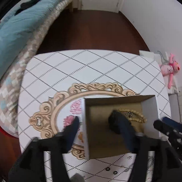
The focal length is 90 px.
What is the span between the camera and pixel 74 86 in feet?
0.762

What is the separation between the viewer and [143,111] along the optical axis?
211 millimetres

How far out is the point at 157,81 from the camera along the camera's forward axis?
257 mm

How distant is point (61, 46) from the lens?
32.49 inches

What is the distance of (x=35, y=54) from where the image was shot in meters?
0.333

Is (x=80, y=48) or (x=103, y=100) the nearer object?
(x=103, y=100)

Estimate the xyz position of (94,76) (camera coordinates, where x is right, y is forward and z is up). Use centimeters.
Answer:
(1.0, 24.4, 4.0)

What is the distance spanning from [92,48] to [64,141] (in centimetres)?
90.8

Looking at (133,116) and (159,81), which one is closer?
(133,116)

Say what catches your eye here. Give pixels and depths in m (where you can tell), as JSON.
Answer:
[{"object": "blue quilt", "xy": [7, 35]}, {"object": "patterned table", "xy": [84, 70], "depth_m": 0.249}, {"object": "wooden bead bracelet", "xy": [137, 116]}, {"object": "open cardboard box", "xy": [149, 110], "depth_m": 0.183}]

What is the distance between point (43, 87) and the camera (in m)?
0.227

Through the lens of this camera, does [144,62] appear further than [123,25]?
No

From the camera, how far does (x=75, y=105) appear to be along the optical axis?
0.712 ft

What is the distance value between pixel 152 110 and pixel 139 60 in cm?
20.4

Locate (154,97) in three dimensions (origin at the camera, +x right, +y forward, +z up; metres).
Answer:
(0.153, 0.167, -0.015)

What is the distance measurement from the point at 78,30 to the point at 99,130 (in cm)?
117.9

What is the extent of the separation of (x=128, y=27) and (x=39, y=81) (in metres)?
1.595

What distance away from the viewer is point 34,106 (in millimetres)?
207
